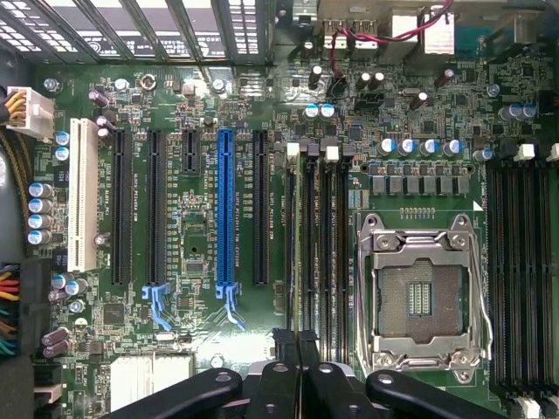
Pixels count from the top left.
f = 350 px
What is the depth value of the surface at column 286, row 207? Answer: Maybe 20.7 centimeters.
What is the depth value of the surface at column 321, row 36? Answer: Maybe 20.1 centimeters.
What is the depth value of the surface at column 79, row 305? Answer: Maybe 20.0 centimeters.
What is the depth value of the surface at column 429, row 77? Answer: Maybe 21.3 centimeters.
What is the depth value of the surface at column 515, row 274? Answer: Maybe 20.8 centimeters.
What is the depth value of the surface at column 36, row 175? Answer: Maybe 20.3 centimeters.
